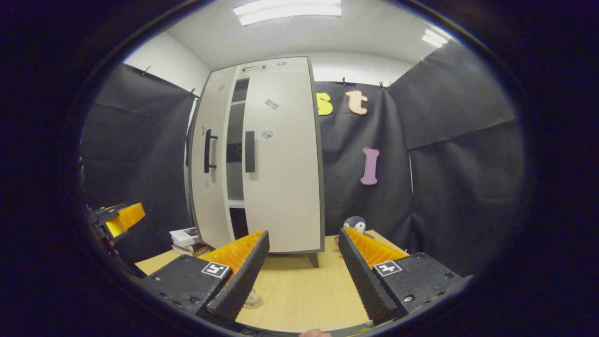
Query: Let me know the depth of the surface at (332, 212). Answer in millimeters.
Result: ~1030 mm
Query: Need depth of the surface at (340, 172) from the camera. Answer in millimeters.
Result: ~1016 mm
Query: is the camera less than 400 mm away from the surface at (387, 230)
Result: no
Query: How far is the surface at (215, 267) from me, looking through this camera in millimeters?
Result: ~63 mm
